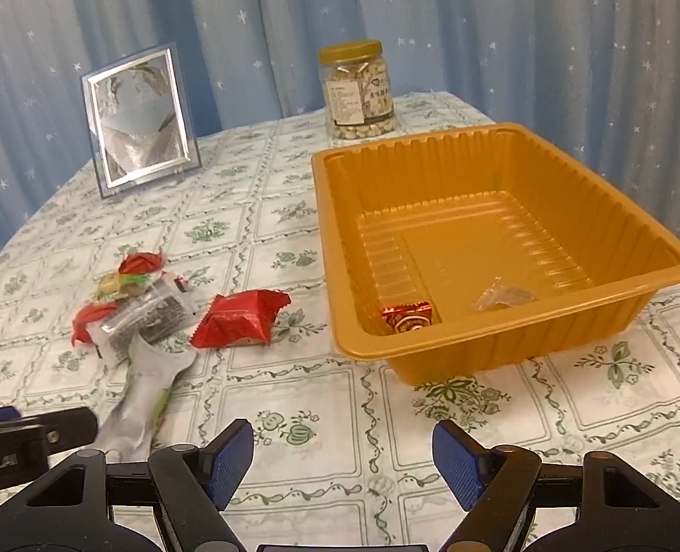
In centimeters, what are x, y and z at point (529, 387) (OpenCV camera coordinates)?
(10.7, 6.1, 22.0)

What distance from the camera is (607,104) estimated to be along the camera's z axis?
34.35 inches

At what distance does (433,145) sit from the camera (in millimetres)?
396

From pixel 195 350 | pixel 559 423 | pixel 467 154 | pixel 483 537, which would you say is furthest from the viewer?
pixel 467 154

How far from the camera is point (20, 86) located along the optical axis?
0.718m

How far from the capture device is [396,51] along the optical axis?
770 mm

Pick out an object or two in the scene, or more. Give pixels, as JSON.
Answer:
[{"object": "clear crumpled wrapper", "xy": [502, 296]}, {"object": "red-and-gold wrapped sweet", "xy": [410, 319]}]

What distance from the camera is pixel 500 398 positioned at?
21.8 centimetres

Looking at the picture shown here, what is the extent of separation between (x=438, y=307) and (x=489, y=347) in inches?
3.29

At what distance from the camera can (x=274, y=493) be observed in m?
0.198

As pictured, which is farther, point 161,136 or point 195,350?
point 161,136

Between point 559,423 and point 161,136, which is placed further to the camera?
point 161,136

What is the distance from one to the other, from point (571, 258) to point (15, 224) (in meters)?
1.212

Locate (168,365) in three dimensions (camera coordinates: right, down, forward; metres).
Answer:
(-0.118, 0.059, 0.275)

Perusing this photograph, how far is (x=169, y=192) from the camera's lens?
57.1 centimetres

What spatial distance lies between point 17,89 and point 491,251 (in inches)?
40.86

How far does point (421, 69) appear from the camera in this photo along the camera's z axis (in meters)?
0.782

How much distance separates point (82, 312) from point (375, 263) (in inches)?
10.12
